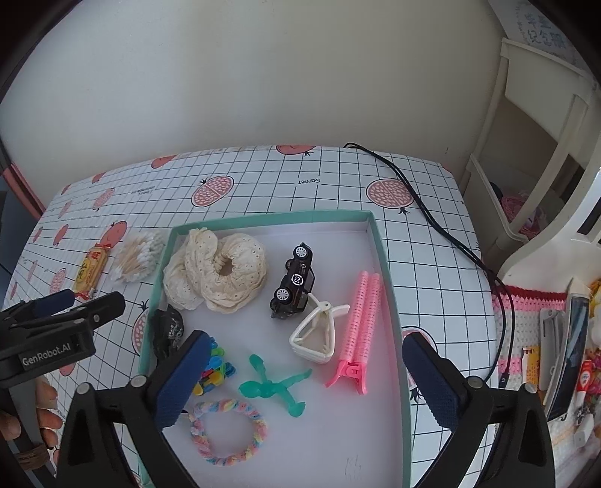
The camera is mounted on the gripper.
The surface at (462, 120) appears at a camera distance of 30 cm.
The surface at (443, 268) appears at a camera distance of 22 cm.
The surface at (172, 241) appears at a camera distance of 23 cm.
The surface at (172, 286) appears at a camera distance of 19 cm.
The surface at (485, 190) appears at a camera distance of 30 cm.
The surface at (235, 191) appears at a camera distance of 31 cm.
From where the picture was taken, the surface at (358, 83) is about 30 cm away.
